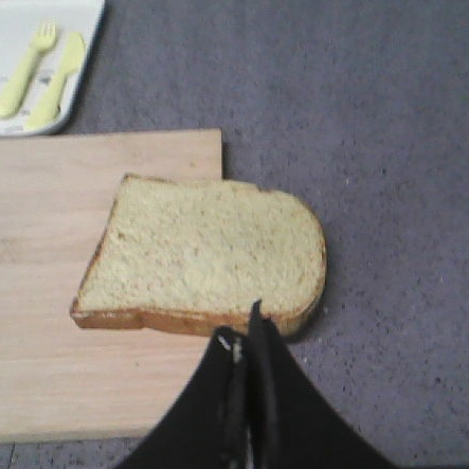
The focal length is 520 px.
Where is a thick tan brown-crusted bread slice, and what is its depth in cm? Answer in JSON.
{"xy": [191, 251], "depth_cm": 31.9}
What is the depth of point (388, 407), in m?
0.286
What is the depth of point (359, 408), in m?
0.286
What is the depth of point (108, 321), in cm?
29.7
